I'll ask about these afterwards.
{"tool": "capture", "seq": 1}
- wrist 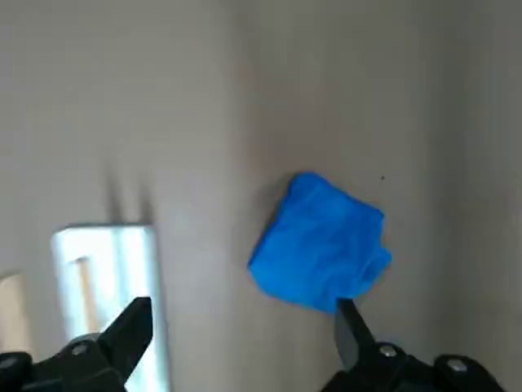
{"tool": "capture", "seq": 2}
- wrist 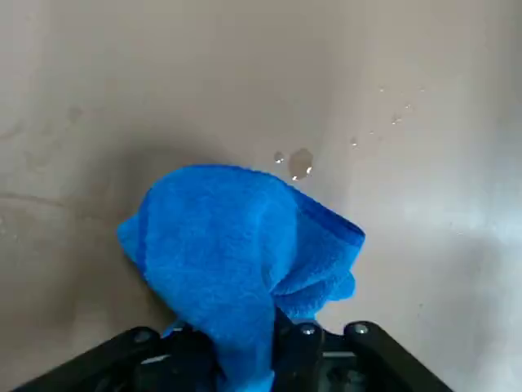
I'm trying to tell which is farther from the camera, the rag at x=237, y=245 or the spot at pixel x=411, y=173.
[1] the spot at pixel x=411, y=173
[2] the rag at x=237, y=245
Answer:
1
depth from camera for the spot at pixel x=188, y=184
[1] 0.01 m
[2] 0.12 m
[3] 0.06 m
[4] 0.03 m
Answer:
2
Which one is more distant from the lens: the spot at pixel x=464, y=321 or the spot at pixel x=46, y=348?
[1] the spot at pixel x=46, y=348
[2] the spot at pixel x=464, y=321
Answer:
2
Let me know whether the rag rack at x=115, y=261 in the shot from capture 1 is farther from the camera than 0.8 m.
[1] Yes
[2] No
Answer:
2
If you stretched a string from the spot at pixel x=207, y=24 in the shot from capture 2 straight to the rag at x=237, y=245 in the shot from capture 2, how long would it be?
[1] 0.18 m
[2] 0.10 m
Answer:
2
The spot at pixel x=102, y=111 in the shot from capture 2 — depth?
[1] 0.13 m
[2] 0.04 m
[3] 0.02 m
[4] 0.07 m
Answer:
1
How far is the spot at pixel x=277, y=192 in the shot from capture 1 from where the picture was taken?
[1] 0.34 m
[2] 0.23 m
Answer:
1
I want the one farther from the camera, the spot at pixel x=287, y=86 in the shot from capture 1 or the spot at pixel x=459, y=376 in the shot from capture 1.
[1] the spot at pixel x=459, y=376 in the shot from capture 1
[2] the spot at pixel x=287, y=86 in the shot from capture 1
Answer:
2
